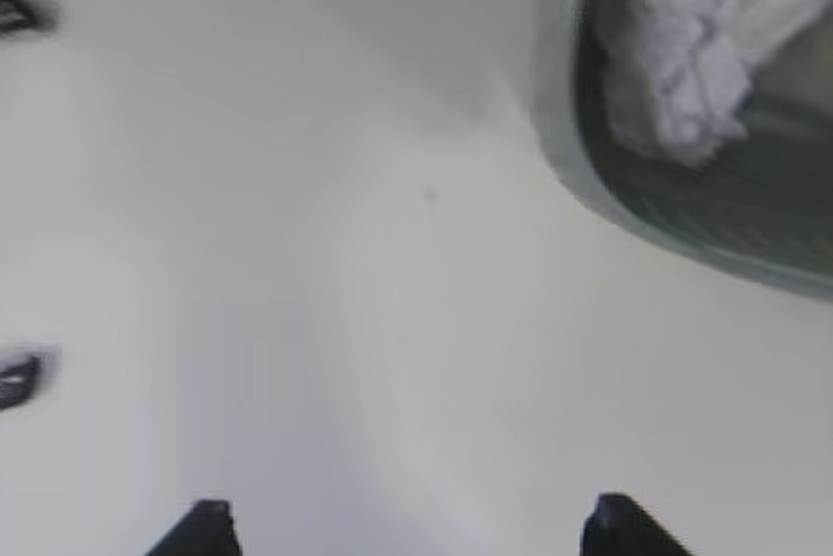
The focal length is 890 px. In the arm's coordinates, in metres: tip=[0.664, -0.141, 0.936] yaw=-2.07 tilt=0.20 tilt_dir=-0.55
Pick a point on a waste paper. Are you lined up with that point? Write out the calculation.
Waste paper: at (731, 22)
Spot straight below the gripper: (392, 316)
Gap right in the image ≈ 0.081 m
Gap up in the image ≈ 0.076 m
Image right, in the arm's axes = (cos(yaw), sin(yaw)) = (cos(-2.07), sin(-2.07)) = (-0.479, -0.878)
Image up, in the arm's axes = (-sin(yaw), cos(yaw)) = (0.878, -0.479)
Move = gap right * image right + gap up * image up = 0.081 * (-0.479, -0.878) + 0.076 * (0.878, -0.479) = (0.028, -0.108) m
New position = tip + move = (0.664, -0.141) + (0.028, -0.108) = (0.692, -0.249) m
Distance to move = sqrt(0.028^2 + (-0.108)^2) = 0.112 m
Lined up (within 0.02 m)? 0.112 >= 0.02, so no
